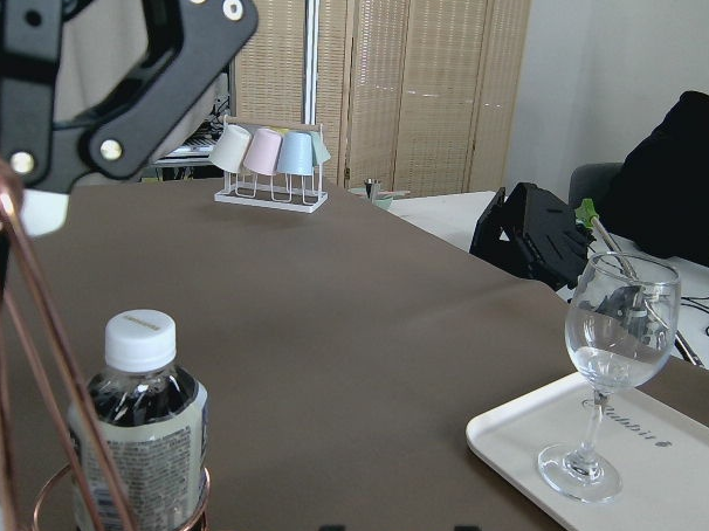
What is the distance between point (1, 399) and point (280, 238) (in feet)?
2.86

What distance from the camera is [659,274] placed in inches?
15.99

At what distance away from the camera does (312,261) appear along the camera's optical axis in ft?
2.96

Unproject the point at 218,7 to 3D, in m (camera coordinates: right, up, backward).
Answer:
(-0.035, 0.066, -0.138)

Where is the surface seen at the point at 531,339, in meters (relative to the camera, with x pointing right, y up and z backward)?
(0.228, -0.096, -0.697)

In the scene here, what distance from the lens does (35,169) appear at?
12.2cm

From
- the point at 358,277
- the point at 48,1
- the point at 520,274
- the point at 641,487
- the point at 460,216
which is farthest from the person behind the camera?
the point at 460,216

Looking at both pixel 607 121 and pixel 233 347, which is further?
pixel 607 121

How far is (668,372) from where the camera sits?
25.22 inches

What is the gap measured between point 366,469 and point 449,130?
213.6 cm

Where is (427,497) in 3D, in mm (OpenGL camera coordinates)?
(60, -190, -444)

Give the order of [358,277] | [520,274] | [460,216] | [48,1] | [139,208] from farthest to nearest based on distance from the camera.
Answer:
[460,216], [139,208], [520,274], [358,277], [48,1]

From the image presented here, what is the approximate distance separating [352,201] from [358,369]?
69.2cm

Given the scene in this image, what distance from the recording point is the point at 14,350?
0.60 m

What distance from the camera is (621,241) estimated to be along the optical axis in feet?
4.68

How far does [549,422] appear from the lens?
53.9cm

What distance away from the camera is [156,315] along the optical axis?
0.837ft

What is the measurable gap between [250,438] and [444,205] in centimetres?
124.6

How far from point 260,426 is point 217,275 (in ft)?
1.19

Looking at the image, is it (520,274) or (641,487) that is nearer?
(641,487)

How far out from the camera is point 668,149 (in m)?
1.36

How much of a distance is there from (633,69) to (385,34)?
135.8 cm

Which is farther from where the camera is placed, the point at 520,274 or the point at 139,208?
the point at 139,208
